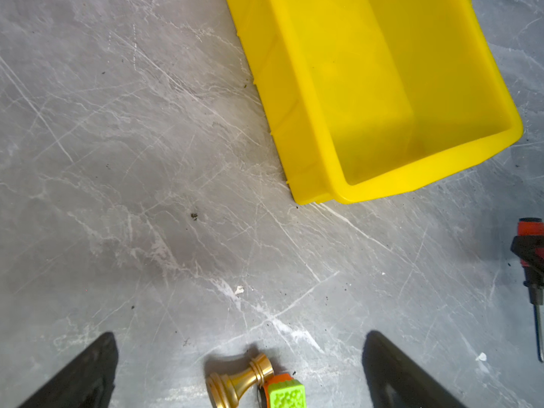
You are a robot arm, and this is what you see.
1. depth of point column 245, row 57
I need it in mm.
~234 mm
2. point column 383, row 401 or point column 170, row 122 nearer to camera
Point column 383, row 401
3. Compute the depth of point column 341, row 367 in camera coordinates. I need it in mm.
~220 mm
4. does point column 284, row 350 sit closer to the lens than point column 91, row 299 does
No
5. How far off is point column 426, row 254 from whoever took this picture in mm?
~267 mm
